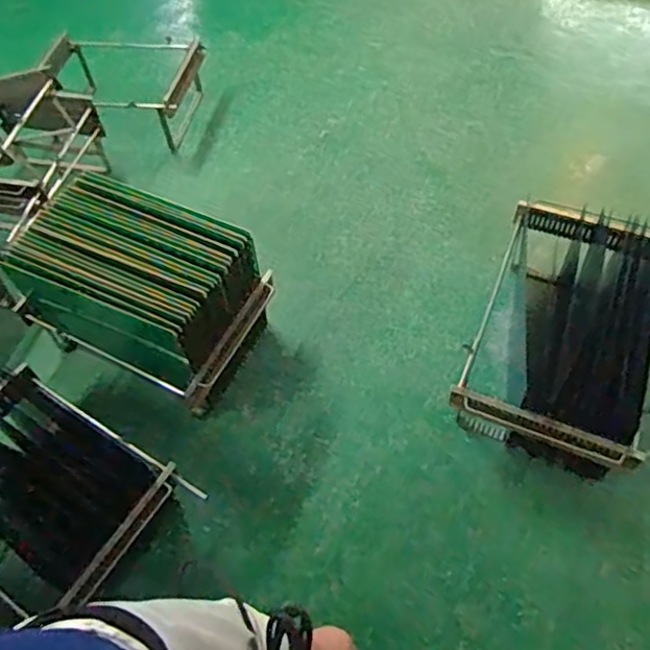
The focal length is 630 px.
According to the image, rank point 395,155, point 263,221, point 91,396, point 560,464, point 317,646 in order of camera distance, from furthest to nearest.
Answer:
point 395,155, point 263,221, point 91,396, point 560,464, point 317,646

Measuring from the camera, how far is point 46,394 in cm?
171.8

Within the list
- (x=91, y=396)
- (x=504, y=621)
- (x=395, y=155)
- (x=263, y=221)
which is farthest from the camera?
(x=395, y=155)

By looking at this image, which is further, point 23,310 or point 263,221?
point 263,221

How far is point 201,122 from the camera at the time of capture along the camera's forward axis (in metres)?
2.703

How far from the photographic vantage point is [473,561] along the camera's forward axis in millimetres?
1561

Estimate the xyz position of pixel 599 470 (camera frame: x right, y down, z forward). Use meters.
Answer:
(0.714, 0.375, 1.704)

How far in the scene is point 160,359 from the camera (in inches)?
77.77

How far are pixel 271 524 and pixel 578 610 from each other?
74.6cm

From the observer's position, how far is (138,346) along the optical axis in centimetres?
197.7

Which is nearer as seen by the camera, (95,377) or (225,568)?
(225,568)

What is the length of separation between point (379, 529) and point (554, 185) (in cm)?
149.4

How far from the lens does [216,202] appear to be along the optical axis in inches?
91.30

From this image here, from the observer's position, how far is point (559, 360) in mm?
1574

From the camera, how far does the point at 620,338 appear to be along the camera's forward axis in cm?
161.8

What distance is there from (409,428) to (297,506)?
0.383m

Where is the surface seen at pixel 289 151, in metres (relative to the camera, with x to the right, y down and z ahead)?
(-0.143, -0.699, 2.505)

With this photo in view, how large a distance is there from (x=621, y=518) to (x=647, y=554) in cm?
9.6

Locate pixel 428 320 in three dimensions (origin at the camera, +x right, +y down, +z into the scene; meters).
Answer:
(0.326, -0.015, 2.015)

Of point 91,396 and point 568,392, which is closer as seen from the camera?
point 568,392

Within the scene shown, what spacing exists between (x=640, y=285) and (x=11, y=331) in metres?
1.817

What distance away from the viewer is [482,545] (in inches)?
62.39

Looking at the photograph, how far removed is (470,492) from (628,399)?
449 mm
